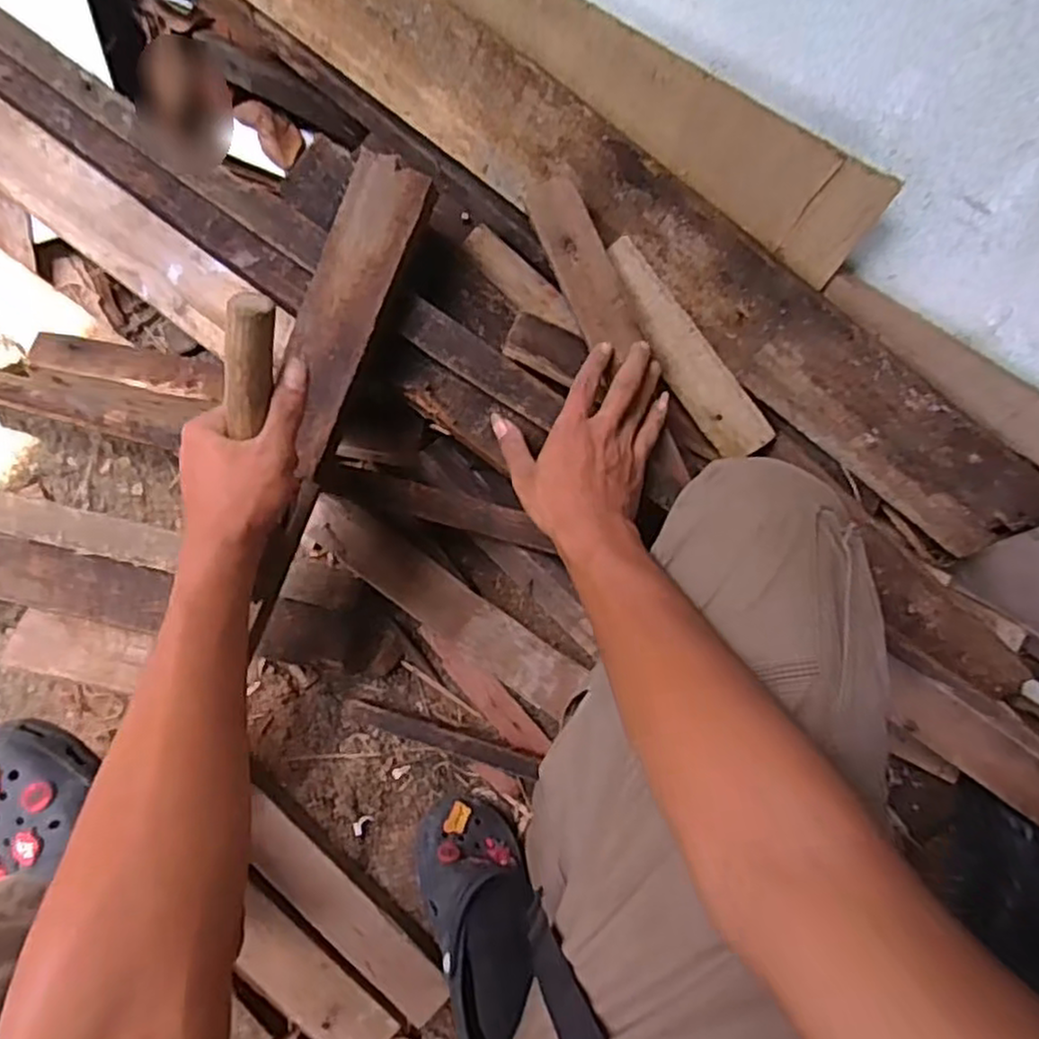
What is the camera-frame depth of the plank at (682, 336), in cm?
60.7
